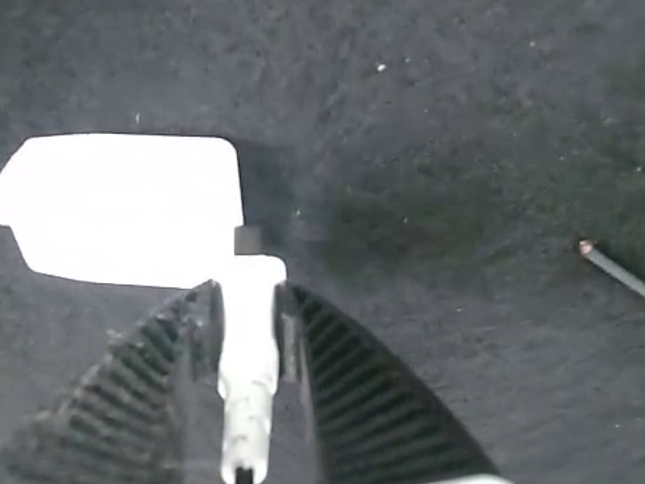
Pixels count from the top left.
In camera coordinates, the white outlet block at <124, 211> has a depth of 14.2 centimeters.
Out of the surface at <326, 473> and the surface at <407, 142>, closest to the camera is the surface at <326, 473>.
The distance from the white outlet block at <124, 211> to the surface at <407, 142> is 6.5 centimeters.
Depth-wise, of the surface at <591, 455> and the surface at <379, 35>, the nearer is the surface at <379, 35>.
From the viewpoint of this photo, the surface at <396, 138> is 13.3 centimeters away.
Along the camera's viewing axis, the surface at <368, 149> is 13.6 centimeters out.
